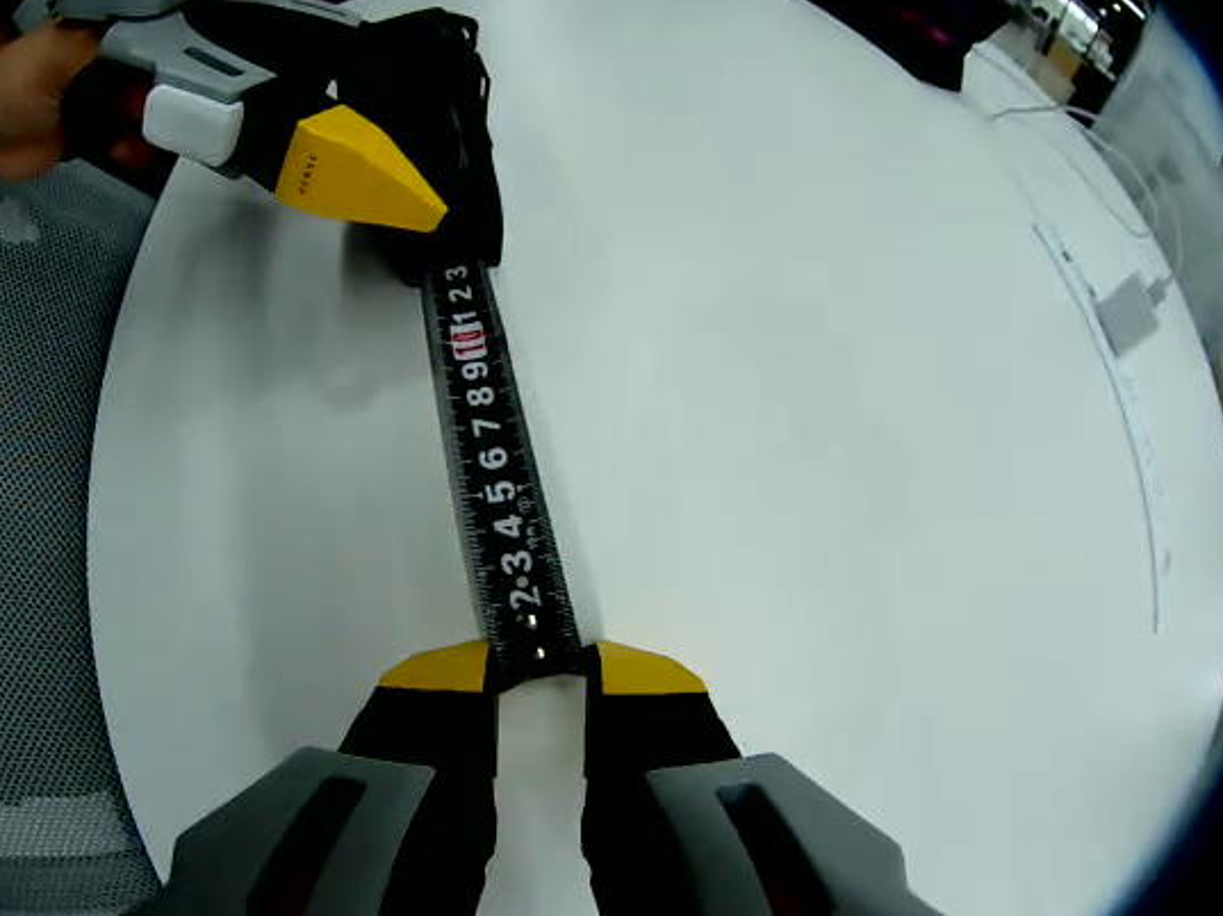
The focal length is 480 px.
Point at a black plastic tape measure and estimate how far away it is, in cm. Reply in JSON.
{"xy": [515, 563], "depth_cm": 11.4}
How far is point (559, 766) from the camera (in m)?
0.11
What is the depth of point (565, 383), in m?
0.15
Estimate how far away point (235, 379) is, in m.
0.16
